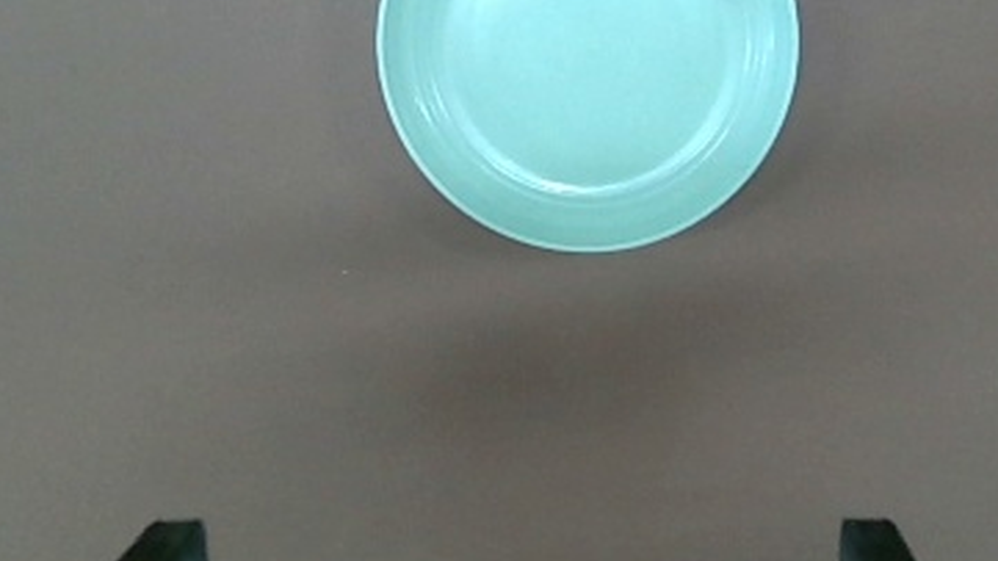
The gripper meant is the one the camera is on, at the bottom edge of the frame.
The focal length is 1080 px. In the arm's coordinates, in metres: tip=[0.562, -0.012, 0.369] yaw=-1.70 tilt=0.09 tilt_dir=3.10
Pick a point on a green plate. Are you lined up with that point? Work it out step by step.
Green plate: at (590, 37)
Where the gripper would land: (566, 133)
Error right in the image ≈ 0.012 m
Error up in the image ≈ 0.046 m
Image right, in the arm's axes = (cos(yaw), sin(yaw)) = (cos(-1.70), sin(-1.70)) = (-0.129, -0.992)
Image up, in the arm's axes = (-sin(yaw), cos(yaw)) = (0.992, -0.129)
Move = error right × image right + error up × image up = 0.012 × (-0.129, -0.992) + 0.046 × (0.992, -0.129) = (0.044, -0.018) m
Target = tip + move = (0.562, -0.012) + (0.044, -0.018) = (0.606, -0.030) m
Distance to move = √(0.044² + (-0.018)²) = 0.048 m
Lined up (within 0.02 m)? 0.048 ≥ 0.02, so no
